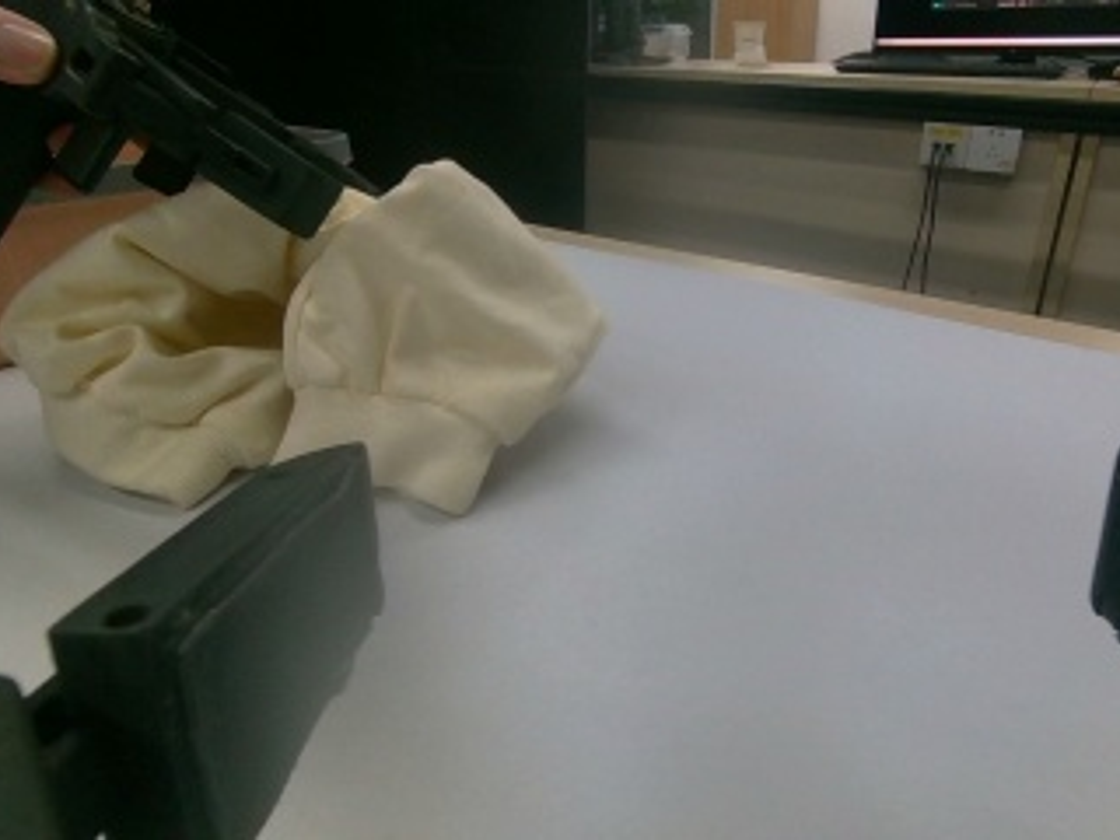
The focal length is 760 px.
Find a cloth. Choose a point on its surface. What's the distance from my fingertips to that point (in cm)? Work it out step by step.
Where the fingertips would meet: pixel (727, 463), depth ≈ 11.2 cm
Cloth: pixel (229, 344), depth ≈ 28.7 cm
Forward = object depth - fingertip depth = 28.7 - 11.2 = 17.5 cm
Right of the fingertips ≈ -17.5 cm
Down from the fingertips ≈ -3.5 cm
Straight-line distance = sqrt(forward^2 + right^2 + down^2) = sqrt(17.5^2 + (-17.5)^2 + (-3.5)^2) = 25.0 cm
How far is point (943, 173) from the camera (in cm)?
141.8
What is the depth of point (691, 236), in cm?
175.6
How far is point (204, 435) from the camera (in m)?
0.27
